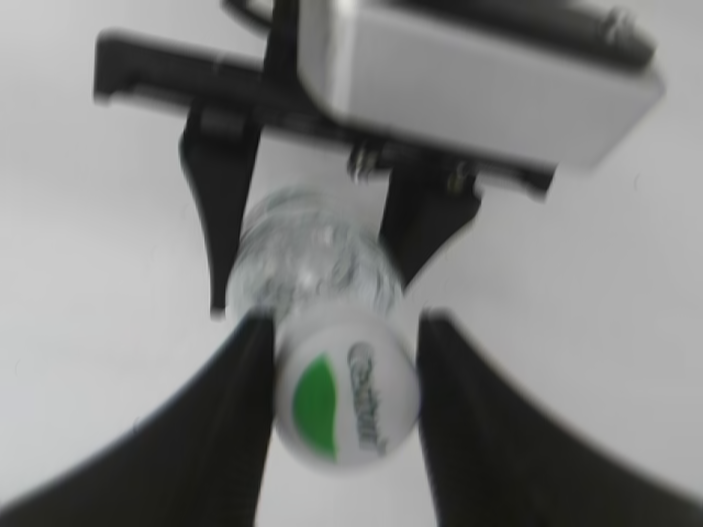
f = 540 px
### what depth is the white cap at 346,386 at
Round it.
Approximately 0.10 metres.

